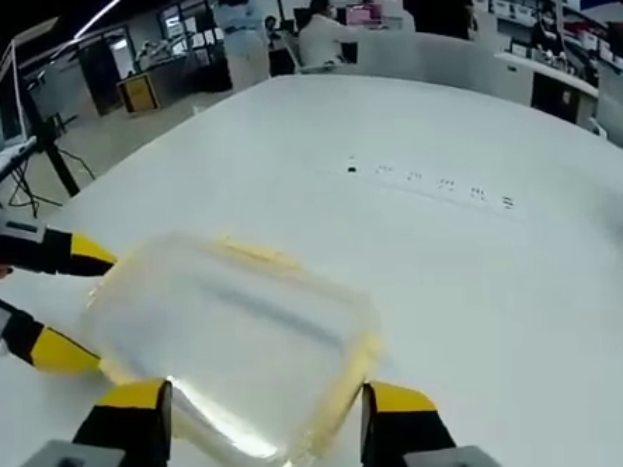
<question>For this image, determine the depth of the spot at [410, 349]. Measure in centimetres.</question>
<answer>approx. 19.1 cm</answer>
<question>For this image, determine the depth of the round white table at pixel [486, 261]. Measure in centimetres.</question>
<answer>approx. 24.4 cm</answer>
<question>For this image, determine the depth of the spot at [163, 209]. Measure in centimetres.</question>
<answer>approx. 35.5 cm</answer>
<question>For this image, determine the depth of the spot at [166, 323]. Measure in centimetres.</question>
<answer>approx. 19.6 cm</answer>
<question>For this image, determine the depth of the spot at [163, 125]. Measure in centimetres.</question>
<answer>approx. 275.9 cm</answer>
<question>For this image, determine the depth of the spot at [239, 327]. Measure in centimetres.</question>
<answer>approx. 19.2 cm</answer>
